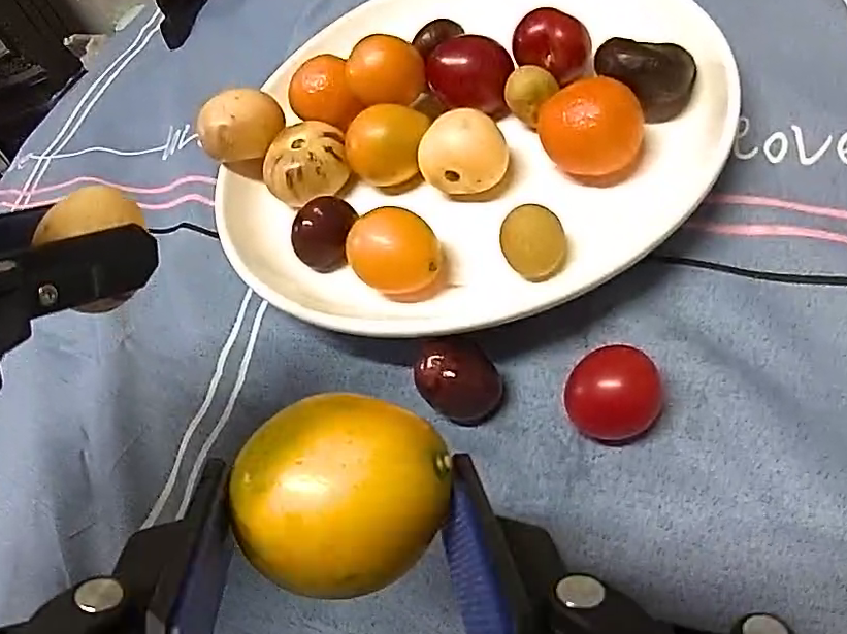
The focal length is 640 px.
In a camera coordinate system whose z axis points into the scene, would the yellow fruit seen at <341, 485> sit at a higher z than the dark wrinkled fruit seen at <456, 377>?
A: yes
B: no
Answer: B: no
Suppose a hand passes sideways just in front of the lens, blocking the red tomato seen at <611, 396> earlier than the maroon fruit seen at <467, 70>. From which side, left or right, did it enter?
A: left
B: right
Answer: B: right
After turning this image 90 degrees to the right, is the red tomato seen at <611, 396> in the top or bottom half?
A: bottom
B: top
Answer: A: bottom
